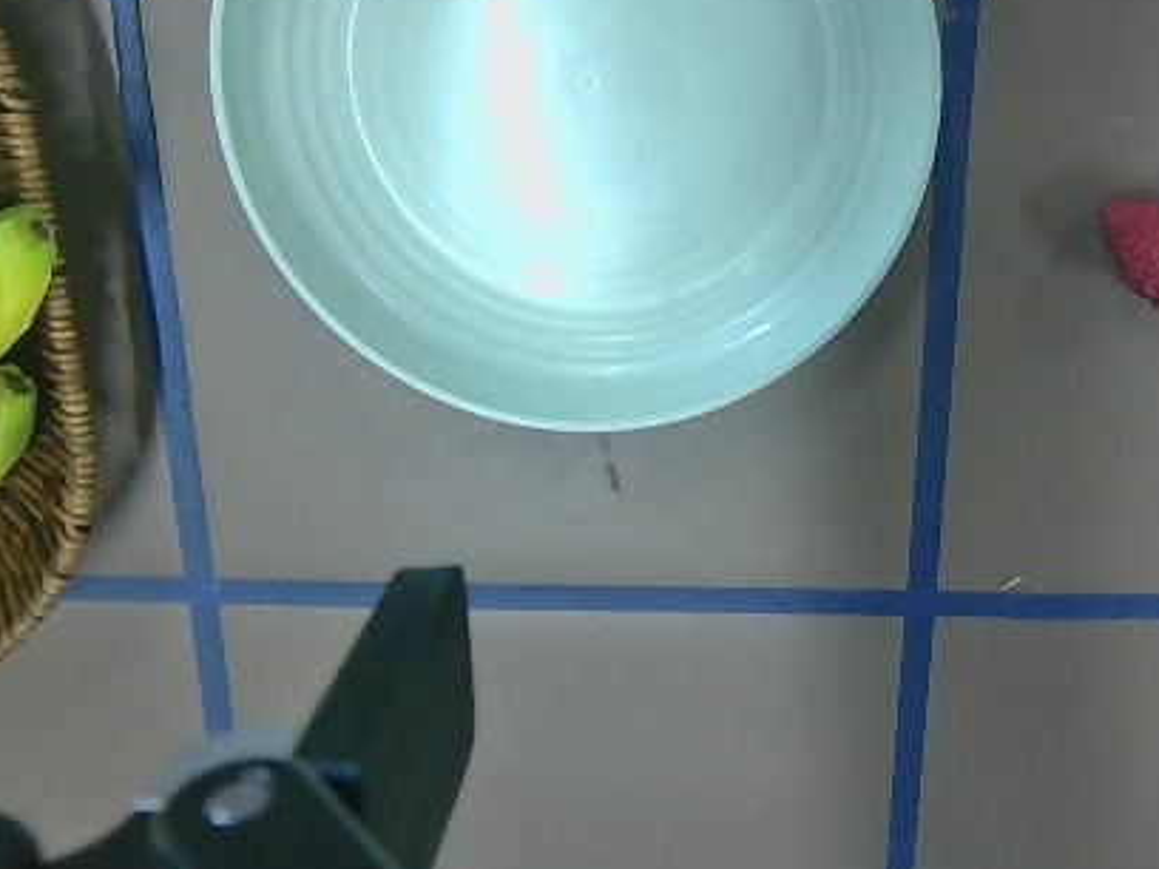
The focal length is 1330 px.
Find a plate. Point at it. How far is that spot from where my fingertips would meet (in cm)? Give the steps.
Where the fingertips would meet: at (865, 594), depth: about 15.9 cm
Plate: at (572, 18), depth: about 37.4 cm
Forward = object depth - fingertip depth = 37.4 - 15.9 = 21.5 cm
Right of the fingertips: about -6.7 cm
Down from the fingertips: about -11.0 cm
Total distance = sqrt(forward^2 + right^2 + down^2) = sqrt(21.5^2 + (-6.7)^2 + (-11.0)^2) = 25.1 cm
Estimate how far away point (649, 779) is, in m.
0.47
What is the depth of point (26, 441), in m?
0.39
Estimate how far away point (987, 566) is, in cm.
44.0
